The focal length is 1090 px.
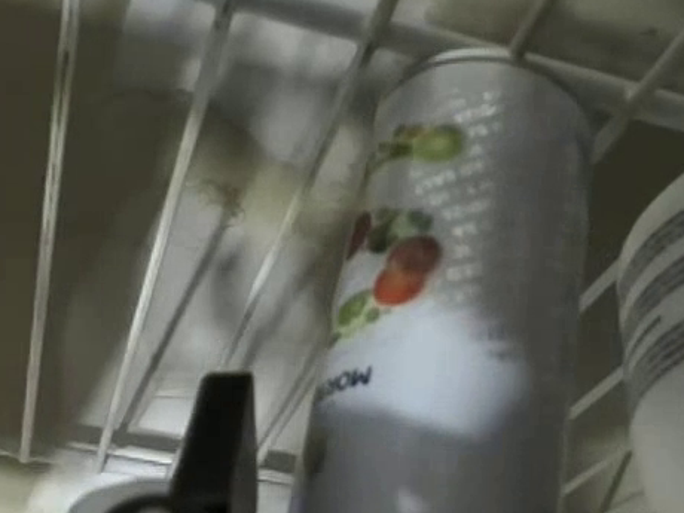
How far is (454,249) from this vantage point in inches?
7.36

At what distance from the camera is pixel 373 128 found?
216 mm

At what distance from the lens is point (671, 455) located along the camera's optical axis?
0.612 feet

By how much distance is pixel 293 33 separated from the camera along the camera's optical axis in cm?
19.6

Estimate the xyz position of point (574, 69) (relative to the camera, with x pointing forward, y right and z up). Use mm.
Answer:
(199, 42, 34)

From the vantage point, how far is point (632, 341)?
0.201m

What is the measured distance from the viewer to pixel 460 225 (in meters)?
0.189

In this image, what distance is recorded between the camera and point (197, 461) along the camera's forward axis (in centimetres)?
13.0

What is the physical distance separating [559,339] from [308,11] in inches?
2.84

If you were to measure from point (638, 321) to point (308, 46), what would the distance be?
0.079 m

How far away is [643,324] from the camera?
19.8 cm

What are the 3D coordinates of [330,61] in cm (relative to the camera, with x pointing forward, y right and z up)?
(20.2, -0.2, 3.6)

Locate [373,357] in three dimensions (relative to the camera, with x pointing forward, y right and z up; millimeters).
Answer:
(183, 5, -17)

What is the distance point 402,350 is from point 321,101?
0.058 metres

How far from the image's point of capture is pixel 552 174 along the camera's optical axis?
0.646 feet
